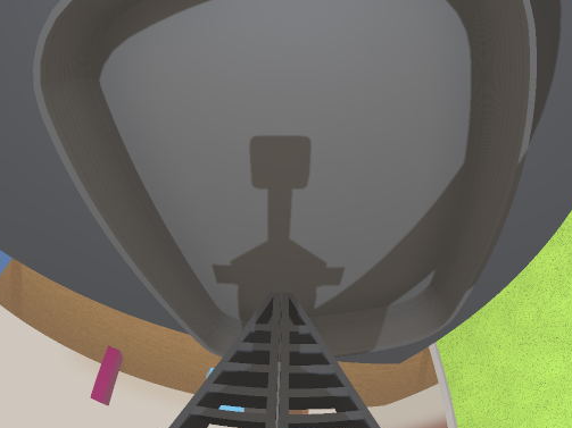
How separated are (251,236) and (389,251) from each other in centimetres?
11.1

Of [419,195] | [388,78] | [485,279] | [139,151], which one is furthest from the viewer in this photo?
[485,279]

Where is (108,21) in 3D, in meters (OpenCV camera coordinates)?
(-0.094, -0.111, 0.077)

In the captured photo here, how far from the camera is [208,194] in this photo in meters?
0.15

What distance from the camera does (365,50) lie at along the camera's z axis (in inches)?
4.04

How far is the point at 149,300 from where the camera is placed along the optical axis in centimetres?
23.4

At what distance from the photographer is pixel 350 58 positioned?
4.16 inches

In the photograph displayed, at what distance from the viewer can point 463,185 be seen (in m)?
0.14

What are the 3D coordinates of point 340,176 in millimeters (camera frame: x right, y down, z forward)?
(34, -24, 147)

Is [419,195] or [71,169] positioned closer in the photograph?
[71,169]

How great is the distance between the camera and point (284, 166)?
5.62 inches

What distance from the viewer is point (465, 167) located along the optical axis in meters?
0.14

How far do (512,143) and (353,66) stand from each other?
0.10m

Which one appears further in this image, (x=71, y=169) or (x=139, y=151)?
(x=139, y=151)

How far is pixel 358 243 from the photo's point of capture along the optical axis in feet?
0.59

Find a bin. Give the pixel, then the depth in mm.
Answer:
(296,135), 132 mm

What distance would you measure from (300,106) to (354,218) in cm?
8.5

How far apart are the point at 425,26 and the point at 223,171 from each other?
0.15 m
